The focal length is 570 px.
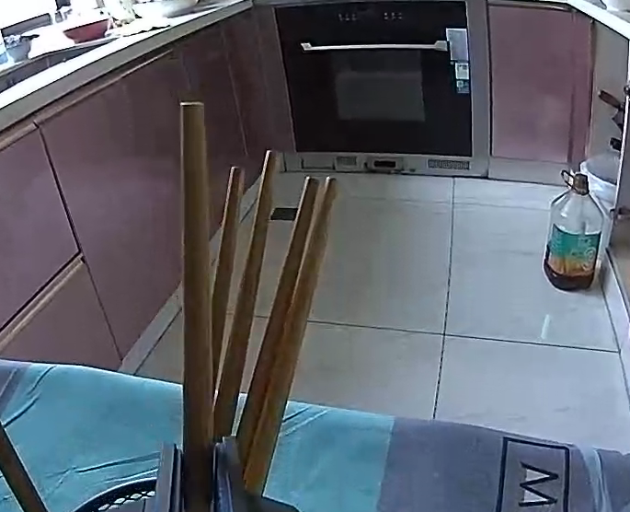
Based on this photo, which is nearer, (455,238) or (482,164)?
(455,238)

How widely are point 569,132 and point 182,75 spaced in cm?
146.9

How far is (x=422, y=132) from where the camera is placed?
223.2 cm

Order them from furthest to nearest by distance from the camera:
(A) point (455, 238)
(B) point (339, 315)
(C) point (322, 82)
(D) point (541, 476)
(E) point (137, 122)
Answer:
(C) point (322, 82), (A) point (455, 238), (B) point (339, 315), (E) point (137, 122), (D) point (541, 476)

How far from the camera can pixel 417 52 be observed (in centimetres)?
205.8

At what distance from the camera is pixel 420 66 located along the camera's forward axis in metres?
2.09

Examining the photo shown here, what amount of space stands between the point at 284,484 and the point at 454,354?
1.20 m

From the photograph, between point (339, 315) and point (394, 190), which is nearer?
point (339, 315)

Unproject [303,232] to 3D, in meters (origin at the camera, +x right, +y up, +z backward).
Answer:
(-0.003, 0.007, -0.165)

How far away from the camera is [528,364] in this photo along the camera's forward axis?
1360mm

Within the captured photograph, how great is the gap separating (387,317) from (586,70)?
118.7cm

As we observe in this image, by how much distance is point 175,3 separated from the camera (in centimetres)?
177.5

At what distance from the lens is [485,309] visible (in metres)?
1.55

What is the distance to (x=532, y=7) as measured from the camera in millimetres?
1833

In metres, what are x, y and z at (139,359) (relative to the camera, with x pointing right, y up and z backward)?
(-0.454, -0.268, -1.403)

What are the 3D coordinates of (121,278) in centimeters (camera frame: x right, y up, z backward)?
(-46.3, -5.1, -130.5)

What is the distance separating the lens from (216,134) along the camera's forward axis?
6.071ft

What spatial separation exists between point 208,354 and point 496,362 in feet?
4.43

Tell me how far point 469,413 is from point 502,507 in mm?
1043

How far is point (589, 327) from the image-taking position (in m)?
1.46

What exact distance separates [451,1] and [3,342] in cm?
184.4

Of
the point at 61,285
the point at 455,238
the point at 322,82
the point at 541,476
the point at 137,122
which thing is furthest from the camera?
the point at 322,82

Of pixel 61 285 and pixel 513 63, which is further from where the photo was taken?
pixel 513 63
